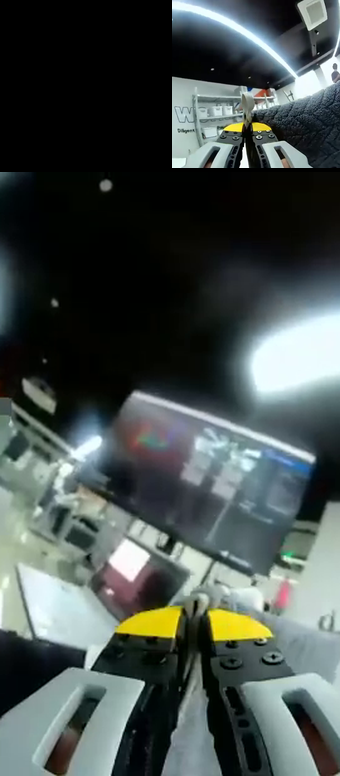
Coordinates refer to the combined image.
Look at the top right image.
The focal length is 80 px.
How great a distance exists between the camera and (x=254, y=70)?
318.5 centimetres

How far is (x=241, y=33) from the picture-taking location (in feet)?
4.570

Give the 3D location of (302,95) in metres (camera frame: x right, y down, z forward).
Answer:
(3.336, 0.795, 5.040)

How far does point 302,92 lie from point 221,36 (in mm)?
5694

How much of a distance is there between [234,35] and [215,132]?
2523mm

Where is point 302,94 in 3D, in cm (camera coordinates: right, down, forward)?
(332.0, 69.2, 508.2)

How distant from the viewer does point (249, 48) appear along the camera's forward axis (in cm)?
216.1

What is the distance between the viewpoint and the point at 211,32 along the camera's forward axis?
1.304 metres

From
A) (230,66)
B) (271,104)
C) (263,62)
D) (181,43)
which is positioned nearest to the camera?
(181,43)

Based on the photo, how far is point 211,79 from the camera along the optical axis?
2.632m

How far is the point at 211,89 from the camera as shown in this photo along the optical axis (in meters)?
2.631

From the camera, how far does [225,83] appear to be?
3.226 m

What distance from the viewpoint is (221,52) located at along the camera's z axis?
1.901 metres

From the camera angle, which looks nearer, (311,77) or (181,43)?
(181,43)

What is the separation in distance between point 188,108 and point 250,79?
2.792m

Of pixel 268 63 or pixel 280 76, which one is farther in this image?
pixel 280 76

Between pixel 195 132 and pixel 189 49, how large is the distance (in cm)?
225.5
